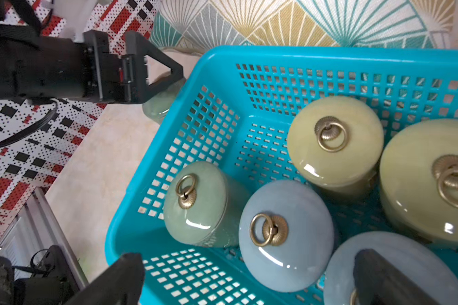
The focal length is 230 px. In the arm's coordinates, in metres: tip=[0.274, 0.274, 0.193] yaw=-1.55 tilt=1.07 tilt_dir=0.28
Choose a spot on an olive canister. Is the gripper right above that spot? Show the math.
Olive canister: at (206, 198)
Where the gripper would land: (300, 278)
Gap right in the image: about -0.083 m
Gap up in the image: about 0.065 m
Image right, in the arm's axes = (cos(yaw), sin(yaw)) = (cos(-1.55), sin(-1.55)) = (0.021, -1.000)
Image up, in the arm's axes = (-sin(yaw), cos(yaw)) = (1.000, 0.021)
Move = gap right * image right + gap up * image up = -0.083 * (0.021, -1.000) + 0.065 * (1.000, 0.021) = (0.063, 0.084) m
Target = tip + move = (0.274, 0.274) + (0.063, 0.084) = (0.337, 0.358) m
Length of the move = sqrt(0.063^2 + 0.084^2) = 0.105 m
Lined up (within 0.02 m)? 0.105 >= 0.02, so no
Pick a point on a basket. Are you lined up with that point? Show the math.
Basket: at (244, 94)
Where the gripper would land: (300, 278)
Gap right in the image: about -0.062 m
Gap up in the image: about 0.219 m
Image right, in the arm's axes = (cos(yaw), sin(yaw)) = (cos(-1.55), sin(-1.55)) = (0.021, -1.000)
Image up, in the arm's axes = (-sin(yaw), cos(yaw)) = (1.000, 0.021)
Move = gap right * image right + gap up * image up = -0.062 * (0.021, -1.000) + 0.219 * (1.000, 0.021) = (0.218, 0.067) m
Target = tip + move = (0.274, 0.274) + (0.218, 0.067) = (0.492, 0.341) m
Length of the move = sqrt(0.218^2 + 0.067^2) = 0.228 m
Lined up (within 0.02 m)? 0.228 >= 0.02, so no
